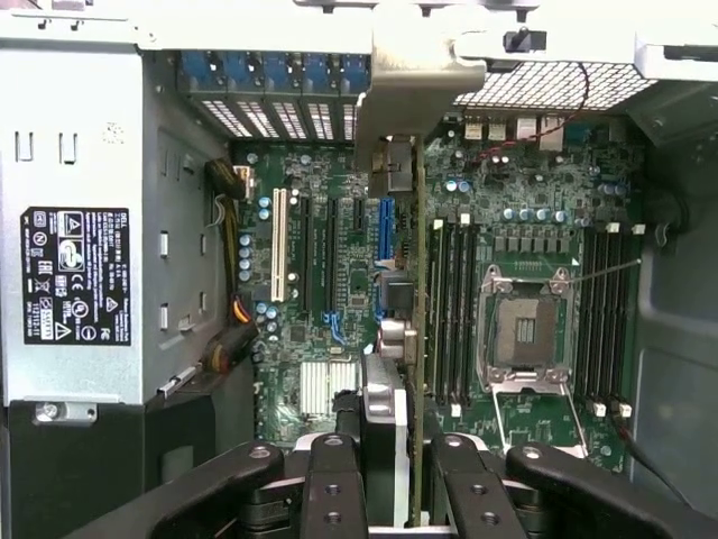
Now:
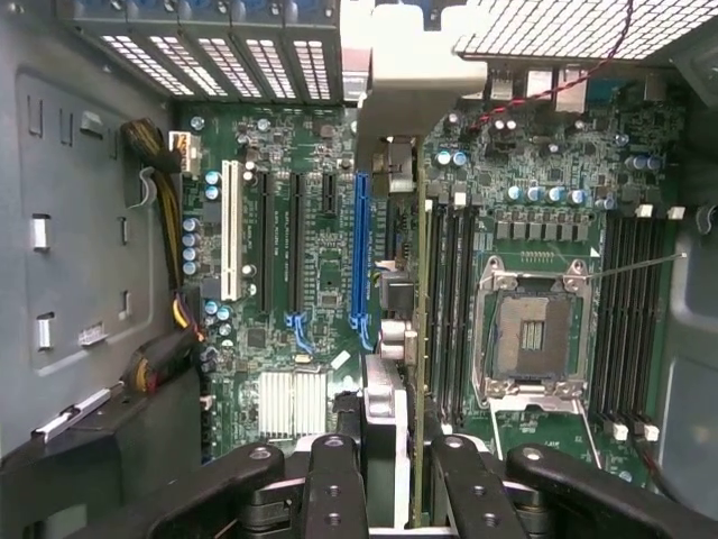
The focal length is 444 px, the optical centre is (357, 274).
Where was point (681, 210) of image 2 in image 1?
[642, 227]
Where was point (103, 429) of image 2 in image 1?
[201, 391]
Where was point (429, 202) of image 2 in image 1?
[440, 221]
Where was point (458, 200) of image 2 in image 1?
[463, 220]
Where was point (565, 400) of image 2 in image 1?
[554, 384]
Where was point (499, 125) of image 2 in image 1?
[495, 159]
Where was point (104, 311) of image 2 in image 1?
[191, 306]
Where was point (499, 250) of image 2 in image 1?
[497, 260]
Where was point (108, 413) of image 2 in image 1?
[199, 383]
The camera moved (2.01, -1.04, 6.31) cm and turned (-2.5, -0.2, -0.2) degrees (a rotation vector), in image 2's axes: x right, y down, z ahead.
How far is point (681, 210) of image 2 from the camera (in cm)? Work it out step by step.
Same point in image 1: (642, 227)
Lens distortion: small
Corrected for the turn = (642, 227) rotated by (2.5, 0.2, 0.2) degrees = (646, 208)
Disparity in x = 646 - 681 = -35 px
Pixels from centre = 646 - 357 = 289 px
Depth = (focal length * move right - pixels from centre * move ahead) / disparity = (444 * 2.01 - 289 * 6.31) / (-35) = (892.44 - 1823.59) / (-35) = -931.15 / (-35) = 26.6 cm
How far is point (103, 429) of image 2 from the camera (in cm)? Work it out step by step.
Same point in image 1: (201, 391)
Lens distortion: small
Corrected for the turn = (201, 391) rotated by (2.5, 0.2, 0.2) degrees = (204, 370)
Disparity in x = 204 - 103 = 101 px
Pixels from centre = 204 - 357 = -153 px
Depth = (focal length * move right - pixels from centre * move ahead) / disparity = (444 * 2.01 - (-153) * 6.31) / 101 = (892.44 - (-965.43)) / 101 = 1857.87 / 101 = 18.4 cm
